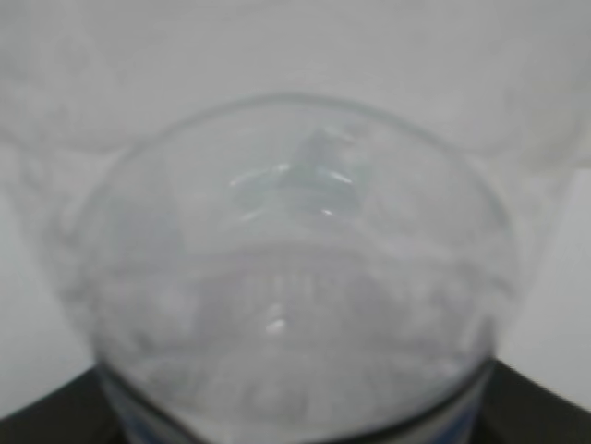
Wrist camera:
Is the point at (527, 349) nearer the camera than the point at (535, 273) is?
Yes.

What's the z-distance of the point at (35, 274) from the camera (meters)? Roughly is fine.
0.31

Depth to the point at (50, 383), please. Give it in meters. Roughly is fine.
0.24

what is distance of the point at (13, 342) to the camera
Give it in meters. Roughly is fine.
0.27

